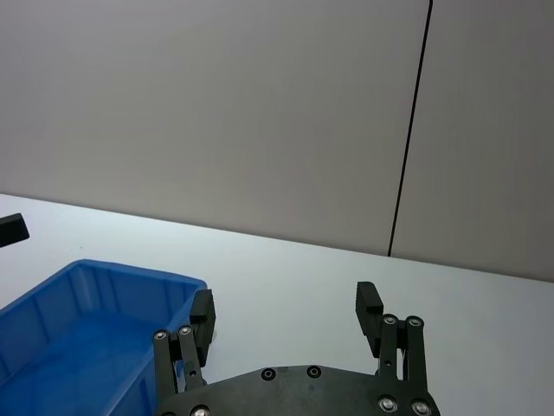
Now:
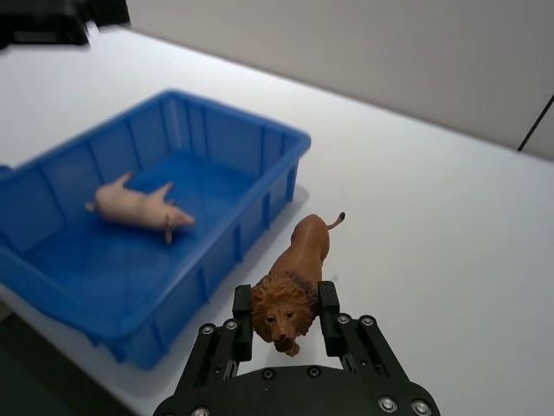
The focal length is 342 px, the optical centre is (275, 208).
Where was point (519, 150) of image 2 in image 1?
[389, 256]
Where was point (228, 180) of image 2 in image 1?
[139, 333]
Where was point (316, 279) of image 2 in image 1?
out of view
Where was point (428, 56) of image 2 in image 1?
[301, 195]
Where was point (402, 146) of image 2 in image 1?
[296, 270]
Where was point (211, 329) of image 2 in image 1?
on the gripper
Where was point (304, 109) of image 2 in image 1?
[210, 251]
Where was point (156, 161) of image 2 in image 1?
[65, 328]
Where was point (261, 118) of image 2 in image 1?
[163, 272]
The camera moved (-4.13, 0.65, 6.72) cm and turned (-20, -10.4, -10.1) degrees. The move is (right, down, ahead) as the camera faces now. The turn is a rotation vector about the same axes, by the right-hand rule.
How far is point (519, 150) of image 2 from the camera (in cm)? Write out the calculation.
Match in image 1: (389, 256)
Lens distortion: small
With the camera's turn undone = (389, 256) rotated by (20, 10.4, 10.1) degrees = (463, 162)
Parallax in x = 463 - 519 = -56 px
Pixels from centre = 463 - 275 = 188 px
Depth = (focal length * move right - pixels from centre * move ahead) / parallax = (342 * (-4.13) - 188 * 6.72) / (-56) = (-1412.46 - 1263.36) / (-56) = -2675.82 / (-56) = 47.8 cm
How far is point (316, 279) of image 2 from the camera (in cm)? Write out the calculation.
Match in image 1: out of view, so can't triangulate
Estimated depth ~ 17.0 cm
